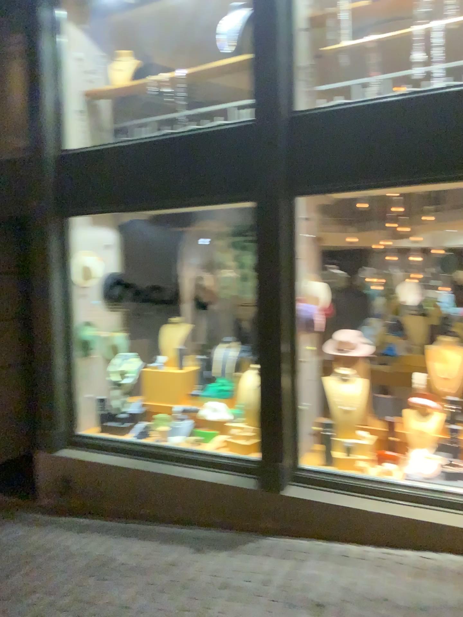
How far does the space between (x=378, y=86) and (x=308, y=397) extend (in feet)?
9.20

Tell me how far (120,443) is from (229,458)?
0.97 m

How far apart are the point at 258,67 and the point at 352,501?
279 cm

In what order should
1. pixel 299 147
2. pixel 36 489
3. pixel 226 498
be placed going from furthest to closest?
pixel 36 489, pixel 226 498, pixel 299 147

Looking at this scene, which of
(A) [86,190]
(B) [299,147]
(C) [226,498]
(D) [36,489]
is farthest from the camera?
(D) [36,489]

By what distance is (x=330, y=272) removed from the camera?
151 inches

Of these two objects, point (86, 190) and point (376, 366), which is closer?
point (376, 366)

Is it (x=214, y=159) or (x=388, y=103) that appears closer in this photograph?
(x=388, y=103)

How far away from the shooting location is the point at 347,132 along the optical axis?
10.3 feet

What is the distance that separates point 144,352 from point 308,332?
6.55ft

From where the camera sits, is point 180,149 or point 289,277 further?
point 180,149

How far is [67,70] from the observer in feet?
13.5

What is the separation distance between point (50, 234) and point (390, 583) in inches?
134

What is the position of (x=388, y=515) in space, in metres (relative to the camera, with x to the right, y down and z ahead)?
(0.92, 1.25, 3.00)

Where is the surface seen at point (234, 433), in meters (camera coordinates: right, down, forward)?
(0.03, 1.05, 4.09)

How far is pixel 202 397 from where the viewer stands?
181 inches

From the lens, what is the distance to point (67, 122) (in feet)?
13.6

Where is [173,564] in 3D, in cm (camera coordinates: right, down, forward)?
(-33, 154, 302)

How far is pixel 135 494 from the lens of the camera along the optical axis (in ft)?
12.7

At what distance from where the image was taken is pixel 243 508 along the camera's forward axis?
11.3ft

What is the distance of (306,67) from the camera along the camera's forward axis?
3.35 meters

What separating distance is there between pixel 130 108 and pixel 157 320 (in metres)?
1.94

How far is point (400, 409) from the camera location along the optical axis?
11.9ft
